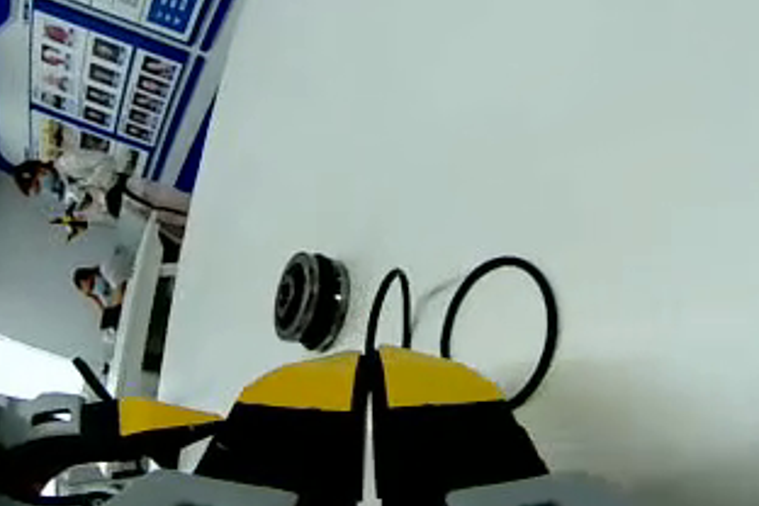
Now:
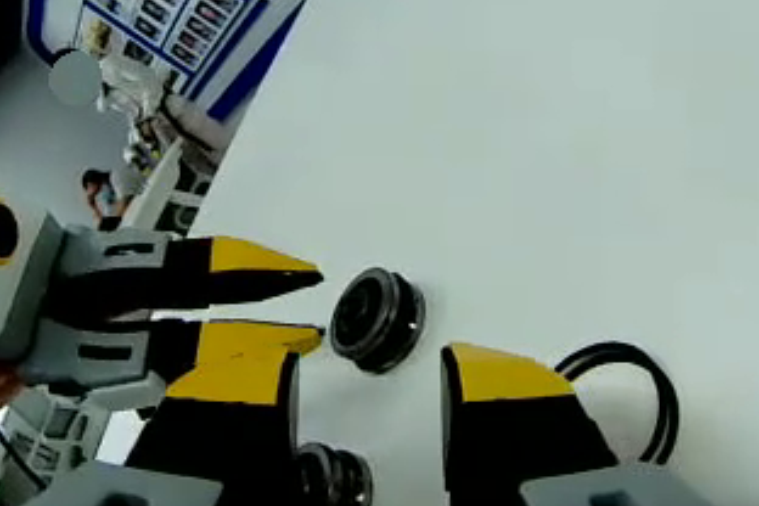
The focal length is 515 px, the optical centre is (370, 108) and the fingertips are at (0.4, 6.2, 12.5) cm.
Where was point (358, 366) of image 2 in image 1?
[301, 344]
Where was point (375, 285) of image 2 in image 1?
[299, 269]
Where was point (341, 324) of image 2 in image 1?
[278, 311]
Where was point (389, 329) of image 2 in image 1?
[315, 303]
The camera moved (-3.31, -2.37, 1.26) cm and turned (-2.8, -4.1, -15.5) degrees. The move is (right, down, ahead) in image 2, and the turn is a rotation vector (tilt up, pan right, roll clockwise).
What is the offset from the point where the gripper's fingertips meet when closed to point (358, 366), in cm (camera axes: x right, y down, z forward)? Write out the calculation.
In image 1: (301, 344)
Lens distortion: too large to triangulate
Estimated depth ≈ 19.6 cm
Right of the camera ≈ -0.5 cm
Down from the camera ≈ 10.8 cm
Offset = (right, down, depth) − fingertips = (-0.5, 10.8, 19.6) − (0.4, 6.2, 12.5) = (-0.9, 4.6, 7.1) cm
Between the fingers? no
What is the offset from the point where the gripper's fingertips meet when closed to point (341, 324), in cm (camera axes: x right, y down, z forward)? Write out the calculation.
In image 1: (278, 311)
Lens distortion: too large to triangulate
Estimated depth ≈ 20.3 cm
Right of the camera ≈ -1.2 cm
Down from the camera ≈ 9.1 cm
Offset = (right, down, depth) − fingertips = (-1.2, 9.1, 20.3) − (0.4, 6.2, 12.5) = (-1.6, 2.9, 7.8) cm
Between the fingers? no
